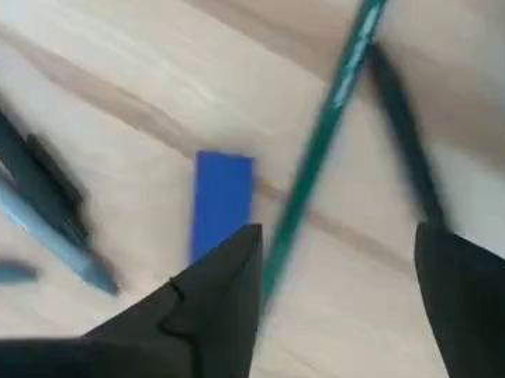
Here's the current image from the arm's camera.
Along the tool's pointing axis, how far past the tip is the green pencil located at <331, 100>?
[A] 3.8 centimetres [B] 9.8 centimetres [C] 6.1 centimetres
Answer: [C]
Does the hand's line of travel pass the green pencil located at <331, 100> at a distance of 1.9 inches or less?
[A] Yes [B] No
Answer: [A]
